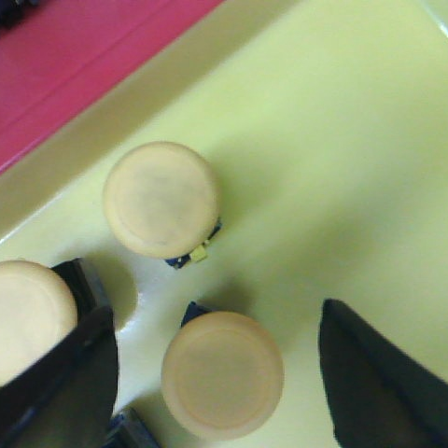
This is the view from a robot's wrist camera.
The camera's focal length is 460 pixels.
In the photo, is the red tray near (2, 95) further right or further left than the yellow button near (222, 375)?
left
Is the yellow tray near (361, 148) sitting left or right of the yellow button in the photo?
right
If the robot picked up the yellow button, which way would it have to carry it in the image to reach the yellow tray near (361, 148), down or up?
up
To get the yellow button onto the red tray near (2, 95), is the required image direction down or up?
up
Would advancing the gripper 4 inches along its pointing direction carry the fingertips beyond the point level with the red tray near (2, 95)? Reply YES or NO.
NO
